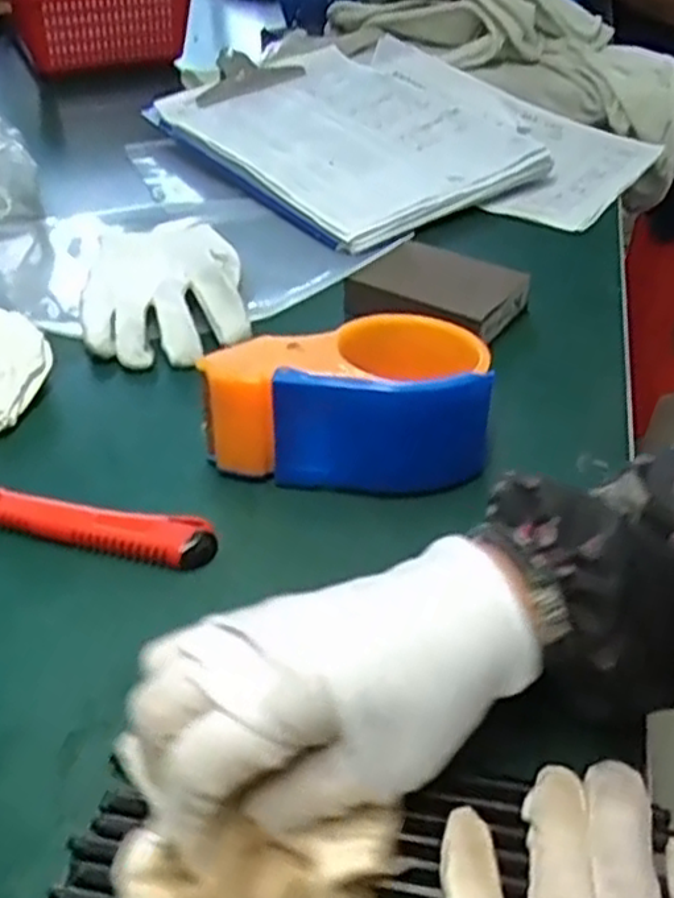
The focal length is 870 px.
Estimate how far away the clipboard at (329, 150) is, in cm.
75.9
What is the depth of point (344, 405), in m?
0.396
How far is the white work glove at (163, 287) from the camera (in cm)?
57.5
